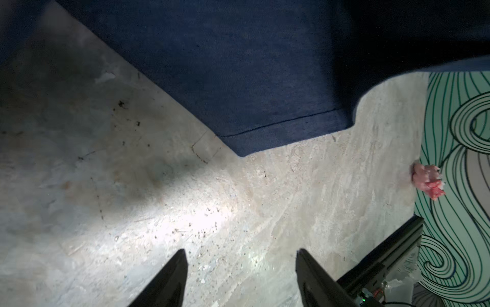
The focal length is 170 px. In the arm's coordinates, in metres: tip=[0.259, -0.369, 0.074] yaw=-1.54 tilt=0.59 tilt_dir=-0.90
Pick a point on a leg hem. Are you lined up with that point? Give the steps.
Leg hem: at (286, 132)
Going straight down, the gripper lands at: (203, 211)
Error right in the image ≈ 0.089 m
Error up in the image ≈ 0.063 m
Image right, in the arm's axes = (cos(yaw), sin(yaw)) = (cos(-1.54), sin(-1.54)) = (0.031, -1.000)
Image up, in the arm's axes = (-sin(yaw), cos(yaw)) = (1.000, 0.031)
Move = error right × image right + error up × image up = 0.089 × (0.031, -1.000) + 0.063 × (1.000, 0.031) = (0.066, -0.087) m
Target = tip + move = (0.259, -0.369) + (0.066, -0.087) = (0.325, -0.456) m
Length of the move = √(0.066² + (-0.087)²) = 0.109 m
Lined up (within 0.02 m)? 0.109 ≥ 0.02, so no
